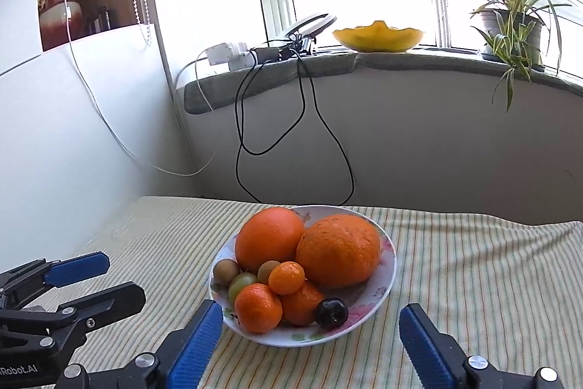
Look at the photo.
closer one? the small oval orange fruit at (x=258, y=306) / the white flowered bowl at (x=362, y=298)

The small oval orange fruit.

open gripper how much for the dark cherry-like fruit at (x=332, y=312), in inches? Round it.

1 in.

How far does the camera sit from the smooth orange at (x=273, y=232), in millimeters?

246 mm.

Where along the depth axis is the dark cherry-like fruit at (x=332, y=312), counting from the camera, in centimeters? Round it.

19 cm.

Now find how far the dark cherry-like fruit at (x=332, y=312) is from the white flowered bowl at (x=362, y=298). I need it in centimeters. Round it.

4 cm.

